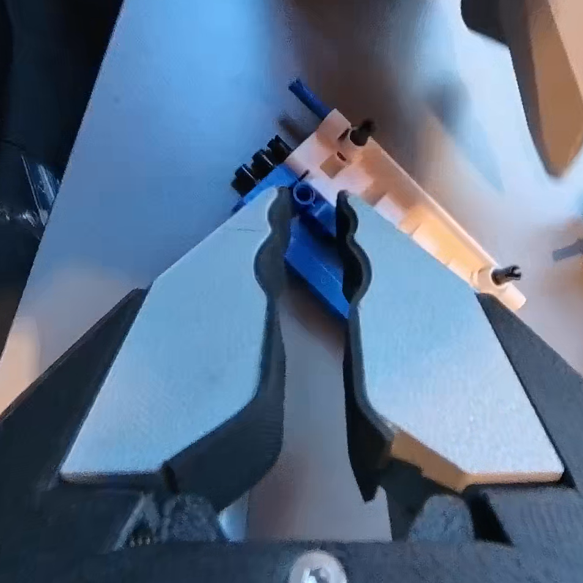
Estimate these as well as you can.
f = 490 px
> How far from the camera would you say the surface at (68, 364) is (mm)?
83
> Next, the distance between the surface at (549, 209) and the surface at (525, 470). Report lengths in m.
0.154
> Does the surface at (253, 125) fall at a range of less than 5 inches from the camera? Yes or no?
No.
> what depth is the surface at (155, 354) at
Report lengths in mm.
84
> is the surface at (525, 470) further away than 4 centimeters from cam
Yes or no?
Yes.
